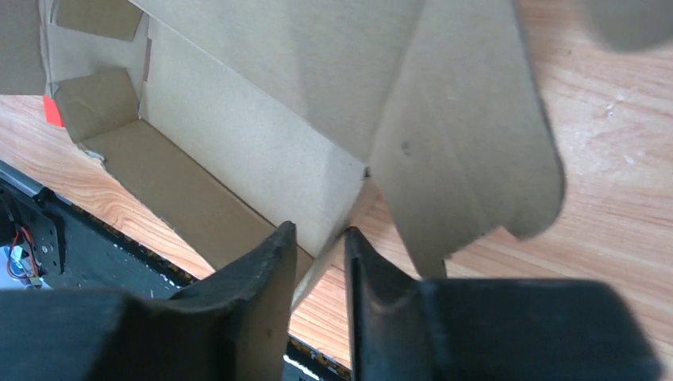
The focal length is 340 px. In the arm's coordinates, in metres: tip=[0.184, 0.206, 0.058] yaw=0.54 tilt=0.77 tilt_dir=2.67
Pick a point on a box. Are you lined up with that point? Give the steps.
Box: at (255, 109)
Where the gripper would land, going straight down: (353, 207)
Offset right in the image: about -0.065 m
Offset up in the image: about 0.051 m
Image right, in the arm's axes = (cos(yaw), sin(yaw)) = (cos(0.54), sin(0.54)) = (0.858, 0.514)
Image up, in the arm's axes = (-sin(yaw), cos(yaw)) = (-0.514, 0.858)
Move = offset right * image right + offset up * image up = -0.065 * (0.858, 0.514) + 0.051 * (-0.514, 0.858) = (-0.082, 0.010) m
Target = tip + move = (0.184, 0.206) + (-0.082, 0.010) = (0.102, 0.216) m
Length of the move = sqrt((-0.082)^2 + 0.010^2) = 0.083 m
Lined up (within 0.02 m)? 0.083 >= 0.02, so no
